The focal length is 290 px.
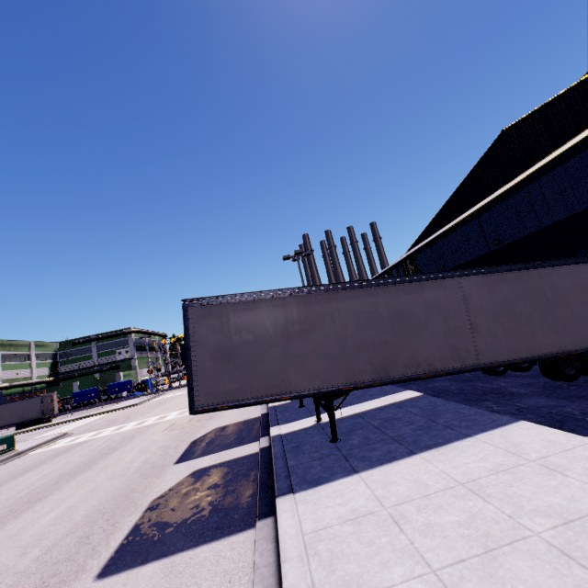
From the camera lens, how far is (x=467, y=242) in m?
18.2

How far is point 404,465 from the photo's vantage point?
5457 millimetres

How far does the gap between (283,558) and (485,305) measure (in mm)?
7894

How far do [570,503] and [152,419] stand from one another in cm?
2237

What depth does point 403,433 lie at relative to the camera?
23.0 ft

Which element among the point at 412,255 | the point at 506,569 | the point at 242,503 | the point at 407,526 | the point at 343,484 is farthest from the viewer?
the point at 412,255

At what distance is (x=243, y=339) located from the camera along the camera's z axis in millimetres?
7543

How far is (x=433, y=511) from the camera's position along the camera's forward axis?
402cm

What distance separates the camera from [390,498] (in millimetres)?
4531

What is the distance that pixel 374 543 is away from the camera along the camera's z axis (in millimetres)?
3672

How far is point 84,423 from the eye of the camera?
28.4 meters

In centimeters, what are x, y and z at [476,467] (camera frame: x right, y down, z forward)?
(301, 286, 485)

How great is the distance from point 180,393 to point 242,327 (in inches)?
1369

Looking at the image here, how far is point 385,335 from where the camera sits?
7938 millimetres

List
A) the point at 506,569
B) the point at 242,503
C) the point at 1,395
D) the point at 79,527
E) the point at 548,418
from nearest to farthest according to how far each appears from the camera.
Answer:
the point at 506,569
the point at 242,503
the point at 79,527
the point at 548,418
the point at 1,395

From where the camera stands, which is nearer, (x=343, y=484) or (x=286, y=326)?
(x=343, y=484)

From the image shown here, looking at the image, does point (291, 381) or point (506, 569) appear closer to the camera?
point (506, 569)

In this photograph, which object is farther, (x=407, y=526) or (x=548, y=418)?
(x=548, y=418)

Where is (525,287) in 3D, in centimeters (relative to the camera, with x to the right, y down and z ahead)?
(679, -20, 864)

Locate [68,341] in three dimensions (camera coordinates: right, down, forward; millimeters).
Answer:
(-51737, 10853, 67438)

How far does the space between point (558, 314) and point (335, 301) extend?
6.61m

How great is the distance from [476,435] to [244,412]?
11.9 m

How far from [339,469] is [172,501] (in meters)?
4.07
